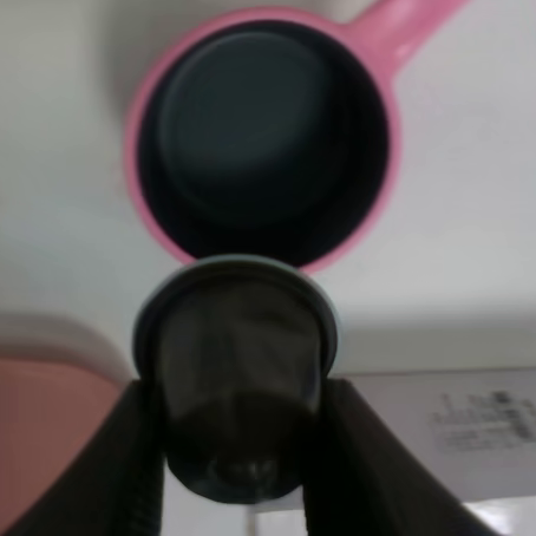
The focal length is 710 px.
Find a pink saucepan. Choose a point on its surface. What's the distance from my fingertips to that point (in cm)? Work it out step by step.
Where the fingertips would meet: pixel (243, 439), depth ≈ 12.0 cm
Pink saucepan: pixel (262, 134), depth ≈ 27.4 cm
Forward = object depth − fingertip depth = 27.4 − 12.0 = 15.4 cm
Right of the fingertips ≈ 1.4 cm
Down from the fingertips ≈ -7.8 cm
Total distance = √(forward² + right² + down²) = √(15.4² + 1.4² + (-7.8)²) = 17.3 cm
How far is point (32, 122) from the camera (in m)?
0.276
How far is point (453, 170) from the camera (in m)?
0.288
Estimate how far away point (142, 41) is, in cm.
26.9
